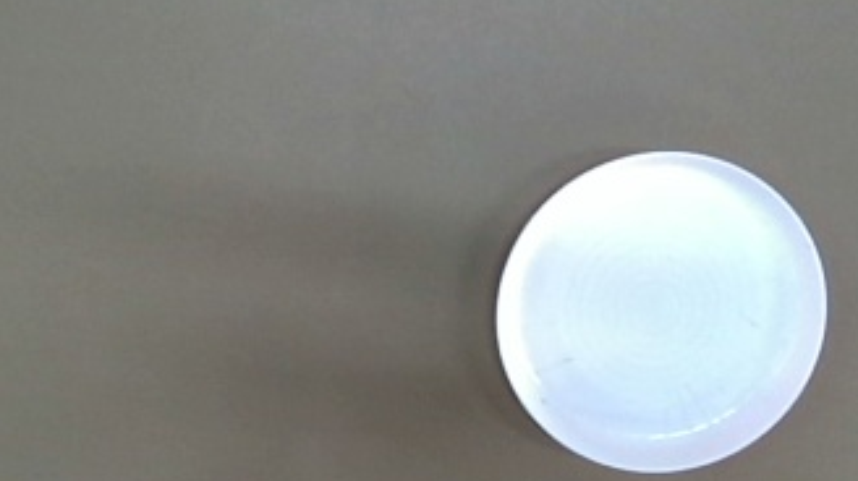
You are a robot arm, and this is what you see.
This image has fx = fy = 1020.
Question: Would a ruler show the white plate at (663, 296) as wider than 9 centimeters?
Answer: Yes

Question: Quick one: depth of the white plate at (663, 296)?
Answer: Roughly 58.0 centimeters

